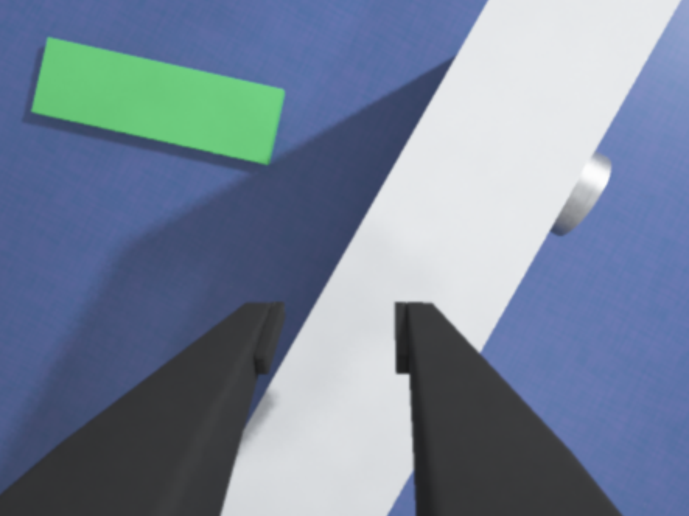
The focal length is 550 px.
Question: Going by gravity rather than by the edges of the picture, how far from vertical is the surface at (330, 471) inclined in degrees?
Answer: 90

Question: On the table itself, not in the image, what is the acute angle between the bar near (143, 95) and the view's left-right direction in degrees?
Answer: 12

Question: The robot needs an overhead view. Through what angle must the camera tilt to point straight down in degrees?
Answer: 5

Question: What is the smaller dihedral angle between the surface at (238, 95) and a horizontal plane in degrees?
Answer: 0

